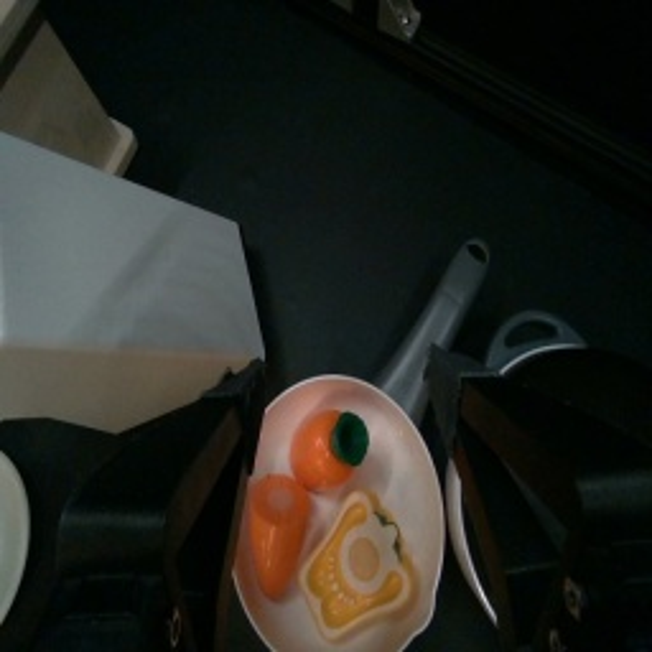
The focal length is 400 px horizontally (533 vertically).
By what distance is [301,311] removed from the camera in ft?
0.956

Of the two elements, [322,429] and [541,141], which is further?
[541,141]

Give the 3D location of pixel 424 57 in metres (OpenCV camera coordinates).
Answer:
(0.082, -0.172, 0.341)

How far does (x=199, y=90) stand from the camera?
0.355 metres

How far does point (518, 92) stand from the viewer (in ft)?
1.064

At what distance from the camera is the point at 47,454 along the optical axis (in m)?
0.276

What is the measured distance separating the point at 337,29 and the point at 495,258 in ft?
0.700

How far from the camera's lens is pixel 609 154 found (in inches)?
11.95

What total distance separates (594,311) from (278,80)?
0.941ft

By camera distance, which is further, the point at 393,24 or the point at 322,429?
the point at 393,24

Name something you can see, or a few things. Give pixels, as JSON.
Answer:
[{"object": "small frying pan", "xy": [406, 480]}]

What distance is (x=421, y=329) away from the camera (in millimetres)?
250

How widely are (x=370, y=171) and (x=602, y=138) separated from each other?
18.1cm

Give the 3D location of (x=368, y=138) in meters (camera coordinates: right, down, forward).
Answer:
(0.033, -0.114, 0.328)

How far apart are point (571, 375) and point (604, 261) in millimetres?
112

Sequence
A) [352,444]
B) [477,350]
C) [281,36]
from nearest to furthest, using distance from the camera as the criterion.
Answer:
[352,444] < [477,350] < [281,36]

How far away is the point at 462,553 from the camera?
0.658 feet

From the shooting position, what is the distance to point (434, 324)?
250mm
